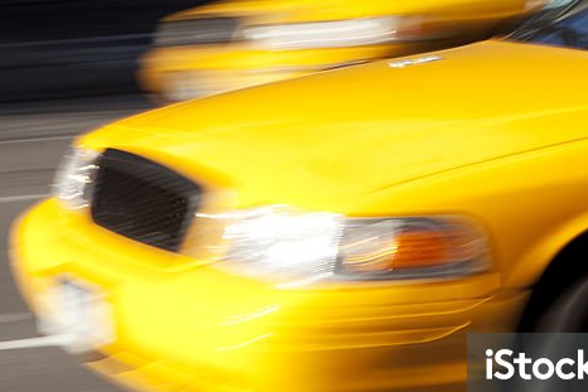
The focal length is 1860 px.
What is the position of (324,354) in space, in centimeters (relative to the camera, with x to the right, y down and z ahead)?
(7, 37, 430)

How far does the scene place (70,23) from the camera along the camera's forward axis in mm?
16768

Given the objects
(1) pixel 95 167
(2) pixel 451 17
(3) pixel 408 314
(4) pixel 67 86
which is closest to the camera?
(3) pixel 408 314

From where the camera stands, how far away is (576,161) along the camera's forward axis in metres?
4.43

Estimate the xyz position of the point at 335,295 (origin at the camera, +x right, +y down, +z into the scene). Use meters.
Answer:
(0.10, 0.23, 4.33)

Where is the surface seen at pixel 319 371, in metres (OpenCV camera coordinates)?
(0.06, 0.41, 4.31)

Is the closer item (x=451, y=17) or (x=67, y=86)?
(x=451, y=17)

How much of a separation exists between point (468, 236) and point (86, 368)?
214cm

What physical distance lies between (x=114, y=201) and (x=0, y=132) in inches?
283

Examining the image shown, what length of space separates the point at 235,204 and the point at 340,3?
18.1 feet

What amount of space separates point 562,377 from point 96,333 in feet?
4.03

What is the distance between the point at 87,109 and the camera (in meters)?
13.3

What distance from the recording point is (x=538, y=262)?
4.37 meters

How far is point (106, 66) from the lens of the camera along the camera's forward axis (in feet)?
50.8

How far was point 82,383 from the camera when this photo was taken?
5971 millimetres

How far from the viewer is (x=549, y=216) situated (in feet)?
14.3

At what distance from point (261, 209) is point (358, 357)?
46 cm

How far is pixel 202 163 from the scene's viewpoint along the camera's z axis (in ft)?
15.8

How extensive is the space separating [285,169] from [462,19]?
519cm

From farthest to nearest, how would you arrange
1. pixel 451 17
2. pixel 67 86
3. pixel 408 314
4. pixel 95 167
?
pixel 67 86 > pixel 451 17 > pixel 95 167 > pixel 408 314

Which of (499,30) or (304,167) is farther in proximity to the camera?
(499,30)

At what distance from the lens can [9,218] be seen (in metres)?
8.90

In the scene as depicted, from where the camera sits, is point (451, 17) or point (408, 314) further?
point (451, 17)
